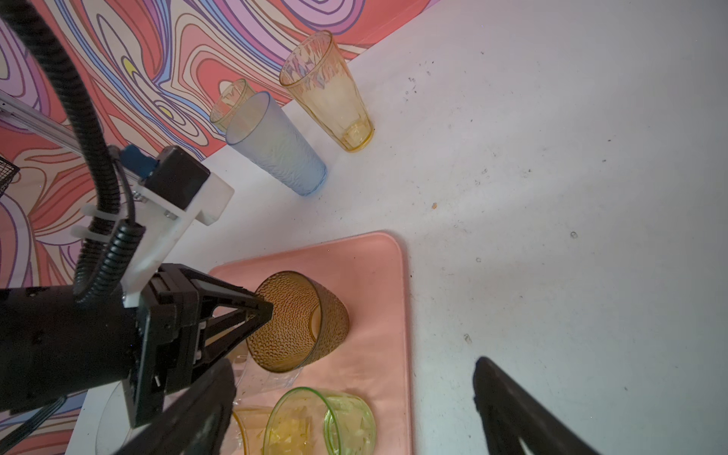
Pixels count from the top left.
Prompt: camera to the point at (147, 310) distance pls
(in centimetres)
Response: 14 centimetres

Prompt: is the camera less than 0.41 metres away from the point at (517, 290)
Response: yes

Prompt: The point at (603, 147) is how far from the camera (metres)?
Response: 0.23 metres

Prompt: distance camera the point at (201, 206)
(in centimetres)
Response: 17 centimetres

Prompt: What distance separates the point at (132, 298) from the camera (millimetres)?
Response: 157 millimetres

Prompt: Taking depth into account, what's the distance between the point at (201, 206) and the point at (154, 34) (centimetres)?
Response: 59 centimetres

